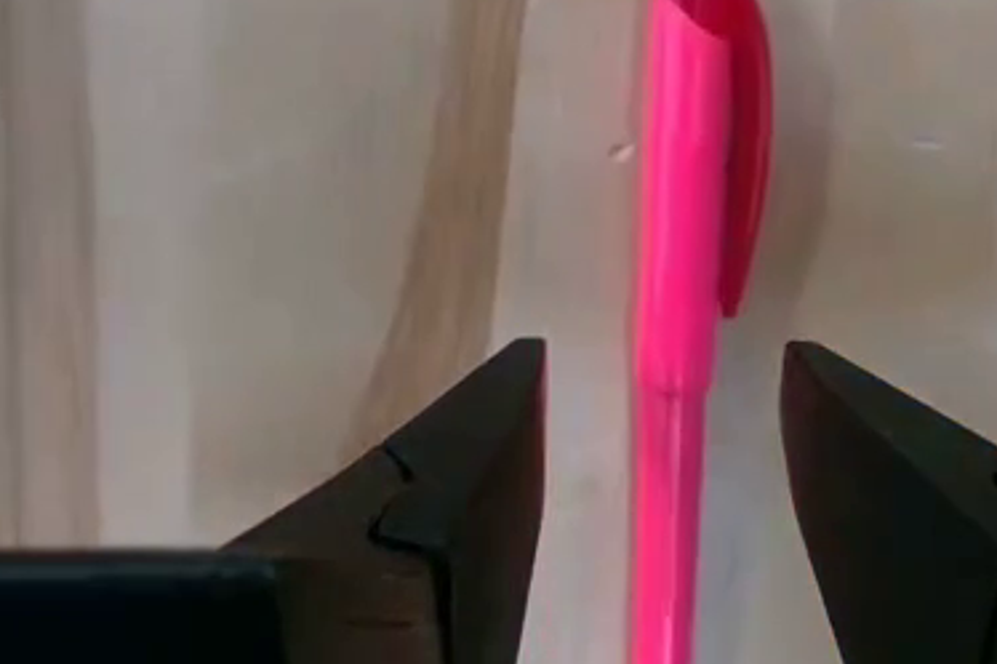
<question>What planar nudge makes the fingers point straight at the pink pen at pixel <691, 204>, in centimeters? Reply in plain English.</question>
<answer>Shift 0.2 cm right and 1.9 cm up.</answer>
